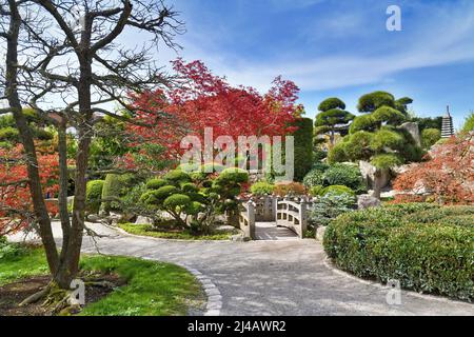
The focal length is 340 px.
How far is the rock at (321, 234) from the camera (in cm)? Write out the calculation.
Edge pixels: (322, 225), (318, 241)
Real span ≈ 34.3 cm
Span in the image = √((322 − 318)² + (241 − 225)²) = 16 px
Depth = focal length × real span / span in the image = 340 × 34.3 / 16 = 728.9 cm
